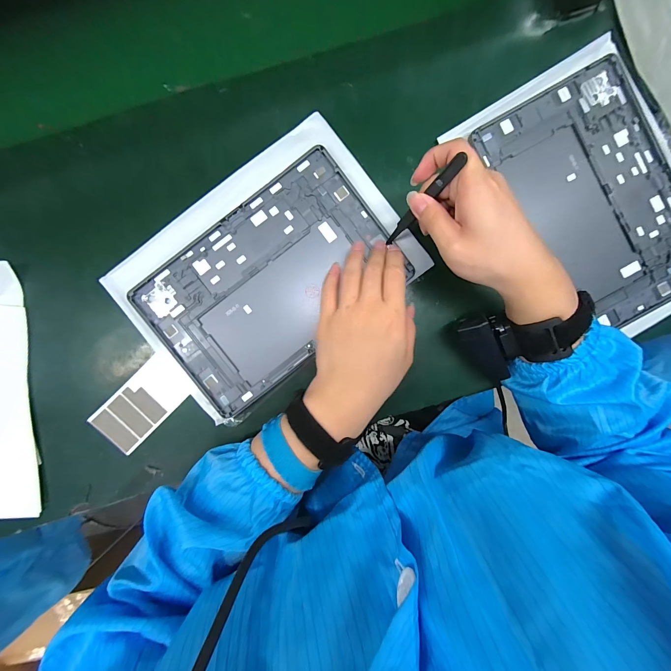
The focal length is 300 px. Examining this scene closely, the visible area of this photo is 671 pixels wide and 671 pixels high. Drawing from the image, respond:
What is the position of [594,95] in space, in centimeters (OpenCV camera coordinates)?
(27.0, -24.9, 31.1)

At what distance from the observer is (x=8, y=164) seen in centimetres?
30.2

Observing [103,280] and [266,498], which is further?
[103,280]

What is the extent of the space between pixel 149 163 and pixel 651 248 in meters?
0.542

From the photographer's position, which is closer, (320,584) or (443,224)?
(320,584)

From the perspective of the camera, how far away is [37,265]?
313 mm

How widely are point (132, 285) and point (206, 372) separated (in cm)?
11.8

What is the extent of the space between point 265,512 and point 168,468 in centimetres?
16.3

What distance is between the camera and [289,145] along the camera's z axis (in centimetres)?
30.9

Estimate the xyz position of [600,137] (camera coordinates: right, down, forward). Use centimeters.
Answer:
(27.7, -20.7, 31.3)

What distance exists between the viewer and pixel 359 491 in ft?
0.744

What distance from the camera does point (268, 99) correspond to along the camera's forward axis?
0.310 metres

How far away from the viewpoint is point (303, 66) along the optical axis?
0.305 meters

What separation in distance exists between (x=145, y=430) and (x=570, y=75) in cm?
58.3

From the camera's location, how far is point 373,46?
30.3cm

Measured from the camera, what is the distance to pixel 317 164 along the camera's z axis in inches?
12.21

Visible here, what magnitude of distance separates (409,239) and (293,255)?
125mm

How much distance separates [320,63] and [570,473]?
0.419 m

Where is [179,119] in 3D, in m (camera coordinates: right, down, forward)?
(-0.162, -0.224, 0.311)

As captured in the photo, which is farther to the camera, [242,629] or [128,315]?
[128,315]

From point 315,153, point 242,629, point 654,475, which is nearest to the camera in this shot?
point 242,629

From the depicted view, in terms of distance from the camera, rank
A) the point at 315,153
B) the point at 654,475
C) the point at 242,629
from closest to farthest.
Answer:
the point at 242,629
the point at 654,475
the point at 315,153

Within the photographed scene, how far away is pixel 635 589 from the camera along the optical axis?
141mm
